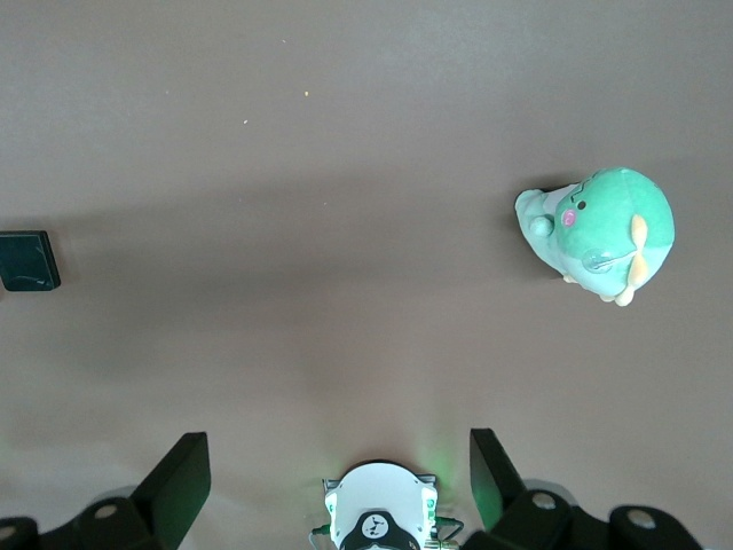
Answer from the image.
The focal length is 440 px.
- distance from camera to the surface at (234, 317)?
- around 63.8 cm
- What depth does the camera see the phone at pixel (26, 260) at?
- around 59.9 cm
- Judging from the image, how far is the surface at (514, 322) from the phone at pixel (26, 260)?
- around 67.8 cm
- How far is the surface at (645, 147) located from the surface at (442, 295)?
- around 30.7 cm
- Which one's nearer, the surface at (645, 147) or the surface at (512, 394)?
- the surface at (645, 147)
